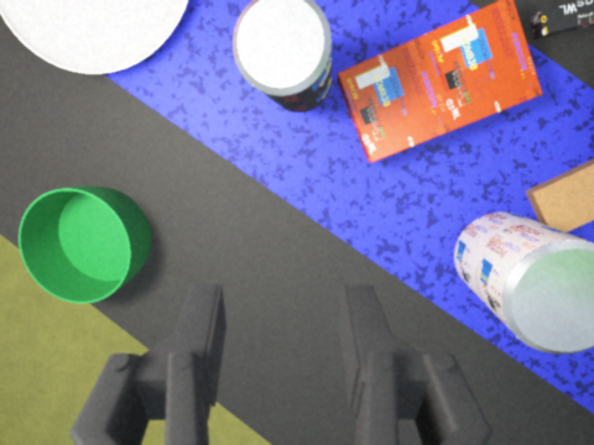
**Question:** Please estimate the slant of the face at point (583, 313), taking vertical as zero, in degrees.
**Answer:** 90°

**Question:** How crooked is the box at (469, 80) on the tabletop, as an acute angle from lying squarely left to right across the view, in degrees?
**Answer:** 22°

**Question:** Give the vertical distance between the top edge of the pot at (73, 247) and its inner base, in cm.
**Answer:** 5cm

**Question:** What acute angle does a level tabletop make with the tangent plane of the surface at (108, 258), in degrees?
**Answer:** 0°

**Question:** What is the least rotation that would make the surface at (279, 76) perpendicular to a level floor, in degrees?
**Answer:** 90°

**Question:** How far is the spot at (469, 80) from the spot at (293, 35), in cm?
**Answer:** 15cm

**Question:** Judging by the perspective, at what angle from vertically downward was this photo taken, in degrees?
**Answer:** 12°

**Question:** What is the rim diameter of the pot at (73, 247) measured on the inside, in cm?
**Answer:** 10cm

